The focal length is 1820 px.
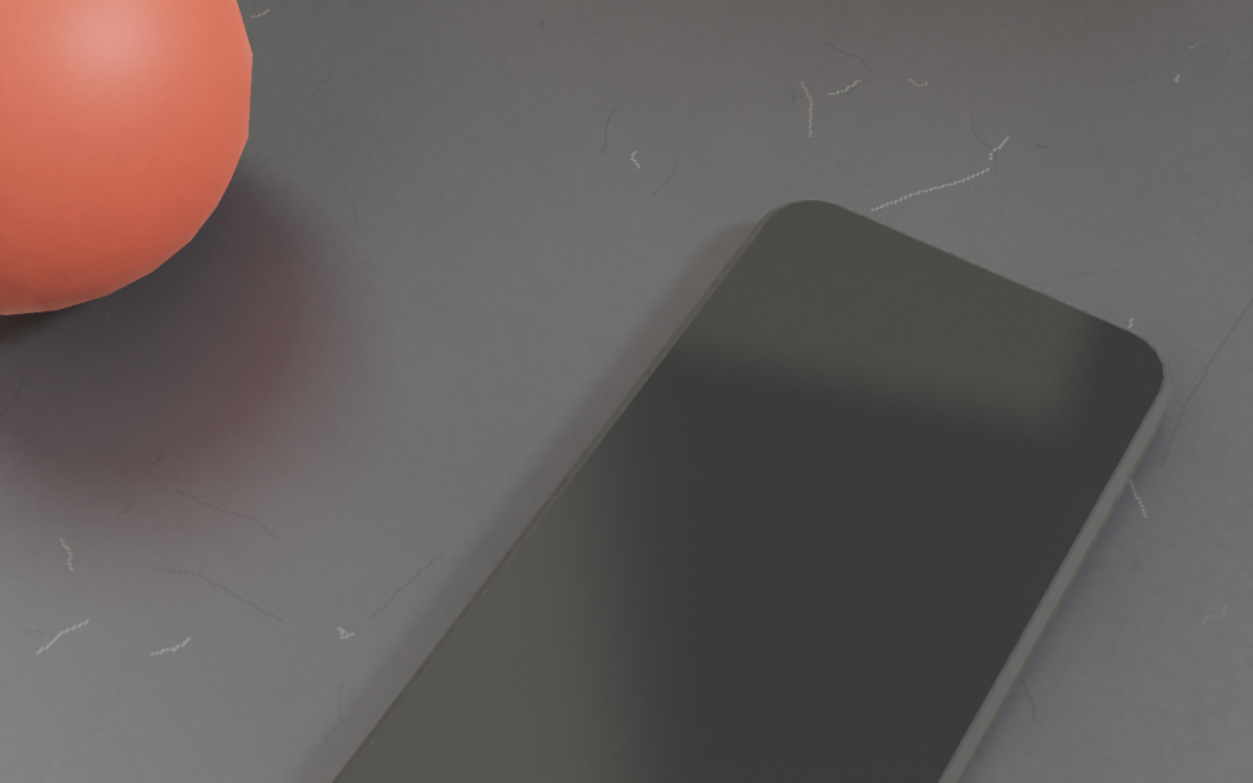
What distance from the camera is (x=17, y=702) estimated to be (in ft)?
0.885

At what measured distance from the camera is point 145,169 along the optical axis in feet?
0.901

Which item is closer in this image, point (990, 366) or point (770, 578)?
point (770, 578)

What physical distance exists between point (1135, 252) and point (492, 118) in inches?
4.61

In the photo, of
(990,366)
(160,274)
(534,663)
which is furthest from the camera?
(160,274)

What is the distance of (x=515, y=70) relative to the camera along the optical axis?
34.1 cm

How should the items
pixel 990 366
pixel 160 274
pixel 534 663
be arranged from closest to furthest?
pixel 534 663, pixel 990 366, pixel 160 274

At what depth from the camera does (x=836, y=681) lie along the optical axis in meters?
0.257

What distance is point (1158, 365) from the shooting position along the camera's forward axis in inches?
11.25

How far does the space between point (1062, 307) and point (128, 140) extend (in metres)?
0.148

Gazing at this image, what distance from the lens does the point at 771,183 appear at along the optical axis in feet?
1.057

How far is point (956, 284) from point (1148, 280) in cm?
3.5

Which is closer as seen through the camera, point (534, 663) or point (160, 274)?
point (534, 663)

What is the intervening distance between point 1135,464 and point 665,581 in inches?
2.94

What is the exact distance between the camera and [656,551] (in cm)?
27.0

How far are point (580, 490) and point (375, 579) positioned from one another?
0.113 feet

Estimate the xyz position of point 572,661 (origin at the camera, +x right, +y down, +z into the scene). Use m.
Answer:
(-0.008, 0.039, 0.260)

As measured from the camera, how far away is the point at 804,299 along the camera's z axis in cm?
29.7

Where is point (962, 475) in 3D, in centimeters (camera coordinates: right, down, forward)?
(5.1, 1.3, 27.6)

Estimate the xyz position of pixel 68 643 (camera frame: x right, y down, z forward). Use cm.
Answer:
(-8.5, 3.8, 27.5)

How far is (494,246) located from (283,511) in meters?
0.062

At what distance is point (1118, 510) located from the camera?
28.0cm
